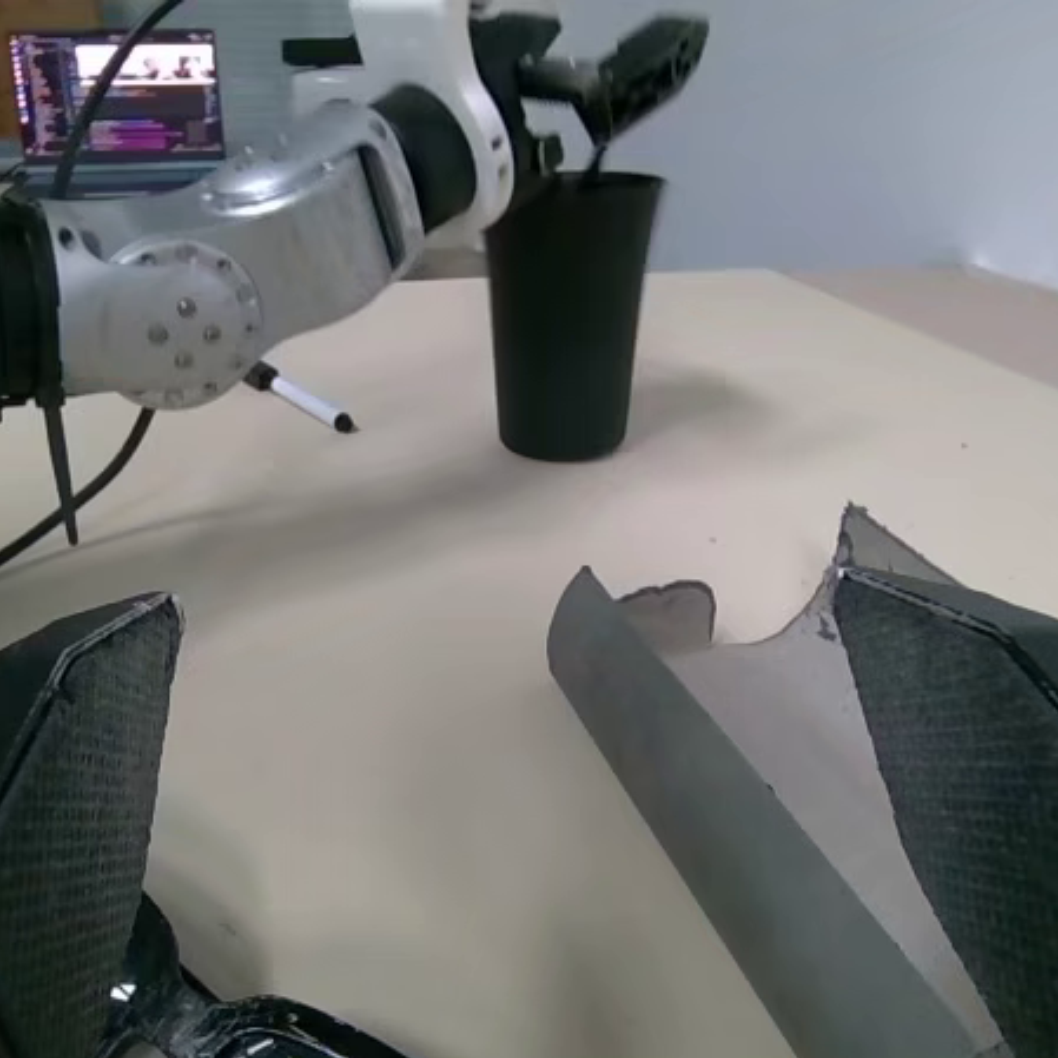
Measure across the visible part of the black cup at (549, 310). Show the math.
Actual size ≈ 6.6 cm
Opposite edges: (491, 302), (638, 324)
Apparent size = √((638 - 491)² + (324 - 302)²) = 149 px
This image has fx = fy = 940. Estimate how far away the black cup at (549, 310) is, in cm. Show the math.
Depth = focal length · actual size / apparent size = 940 · 6.6 / 149 = 41.6 cm
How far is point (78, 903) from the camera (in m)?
0.071
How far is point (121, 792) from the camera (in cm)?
8.1
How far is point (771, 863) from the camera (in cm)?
18.5
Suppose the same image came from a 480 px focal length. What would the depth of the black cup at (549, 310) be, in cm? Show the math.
Depth = focal length · actual size / apparent size = 480 · 6.6 / 149 = 21.3 cm
